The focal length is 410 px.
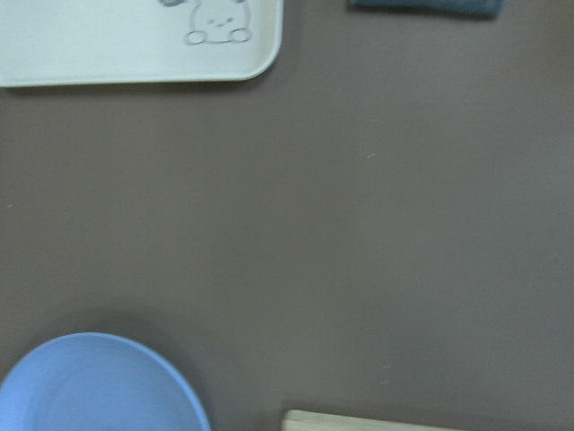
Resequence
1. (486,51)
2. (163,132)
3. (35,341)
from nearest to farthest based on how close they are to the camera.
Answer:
(486,51) → (163,132) → (35,341)

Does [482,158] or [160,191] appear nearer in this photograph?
[482,158]

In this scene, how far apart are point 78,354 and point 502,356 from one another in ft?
1.204

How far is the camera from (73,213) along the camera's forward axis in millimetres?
392

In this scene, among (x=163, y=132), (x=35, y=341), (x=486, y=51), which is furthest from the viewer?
(x=35, y=341)

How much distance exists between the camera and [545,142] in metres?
0.319

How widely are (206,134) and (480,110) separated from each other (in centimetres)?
22.8

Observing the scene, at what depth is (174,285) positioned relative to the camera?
0.374 metres

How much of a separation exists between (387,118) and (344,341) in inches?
7.39

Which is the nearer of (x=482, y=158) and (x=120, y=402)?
(x=482, y=158)

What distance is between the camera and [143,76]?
0.371 m

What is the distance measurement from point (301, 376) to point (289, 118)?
22.1 cm

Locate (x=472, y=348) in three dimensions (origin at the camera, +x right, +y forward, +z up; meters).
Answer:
(0.146, 0.329, -0.107)

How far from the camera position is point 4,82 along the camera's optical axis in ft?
1.285

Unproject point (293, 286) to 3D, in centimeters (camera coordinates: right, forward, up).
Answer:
(0.5, 35.5, -6.2)

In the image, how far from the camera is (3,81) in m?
0.393

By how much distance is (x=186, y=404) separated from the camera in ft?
1.205

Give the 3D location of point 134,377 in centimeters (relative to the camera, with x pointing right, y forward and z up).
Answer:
(-14.0, 37.8, -14.9)

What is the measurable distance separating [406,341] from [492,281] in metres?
0.083

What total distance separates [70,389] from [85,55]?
0.313 meters

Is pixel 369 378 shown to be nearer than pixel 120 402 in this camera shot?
Yes

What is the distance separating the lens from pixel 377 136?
0.342 m

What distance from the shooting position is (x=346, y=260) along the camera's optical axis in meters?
0.347
